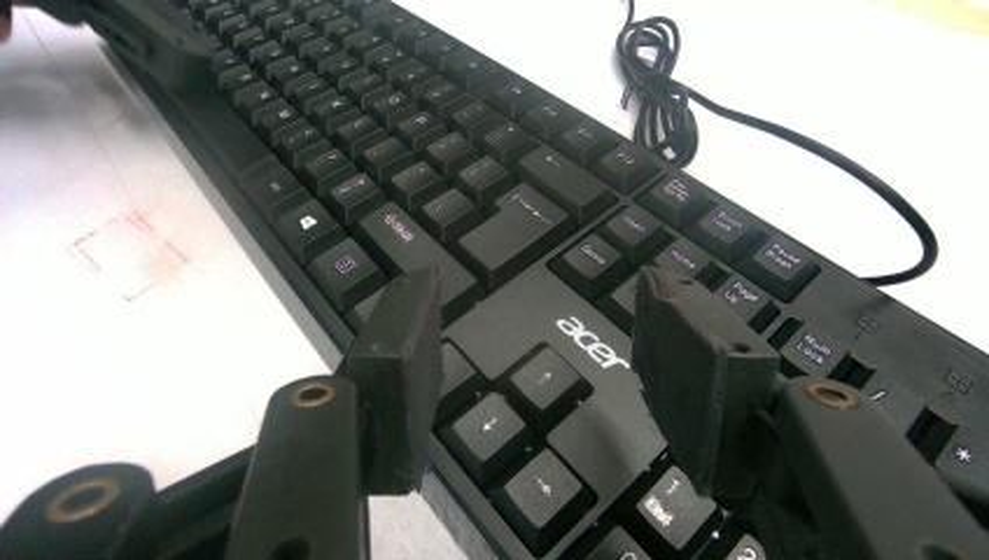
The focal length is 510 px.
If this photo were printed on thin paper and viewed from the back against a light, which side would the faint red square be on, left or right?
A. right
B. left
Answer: A. right
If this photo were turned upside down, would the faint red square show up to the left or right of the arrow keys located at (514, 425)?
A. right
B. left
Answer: A. right
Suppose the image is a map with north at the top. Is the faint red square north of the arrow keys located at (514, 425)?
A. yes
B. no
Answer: A. yes
